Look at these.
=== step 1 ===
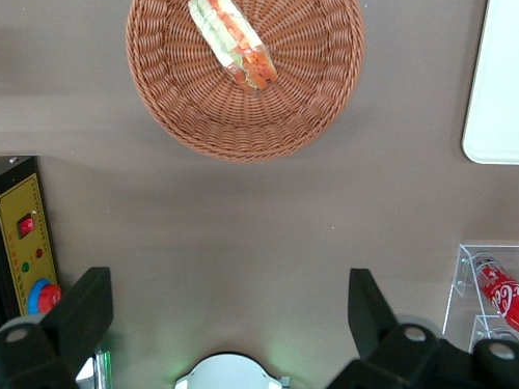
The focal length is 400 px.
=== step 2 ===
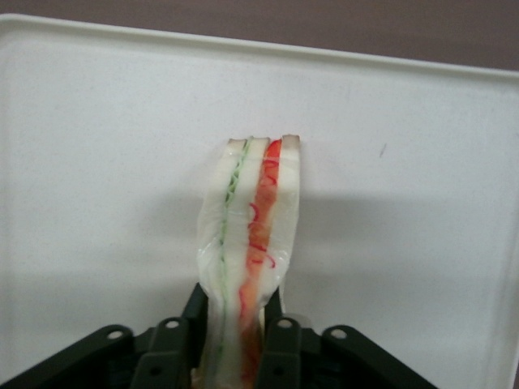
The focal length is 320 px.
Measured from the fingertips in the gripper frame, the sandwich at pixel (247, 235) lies 0.6 centimeters right, 3.8 centimeters up and 1.1 centimeters back.
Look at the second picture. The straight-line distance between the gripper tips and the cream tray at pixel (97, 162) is 12.7 centimeters.
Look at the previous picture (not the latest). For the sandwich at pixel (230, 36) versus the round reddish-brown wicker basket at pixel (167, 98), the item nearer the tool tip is the sandwich.
